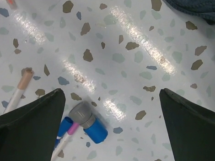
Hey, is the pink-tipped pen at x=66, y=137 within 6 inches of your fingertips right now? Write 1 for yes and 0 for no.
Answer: 0
